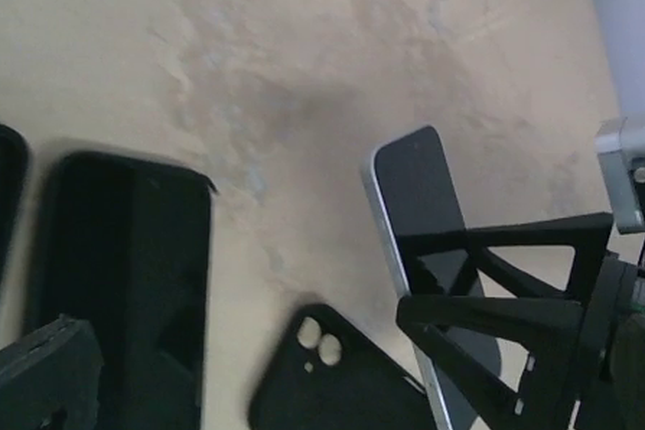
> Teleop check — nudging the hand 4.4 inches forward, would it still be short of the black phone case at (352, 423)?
Yes.
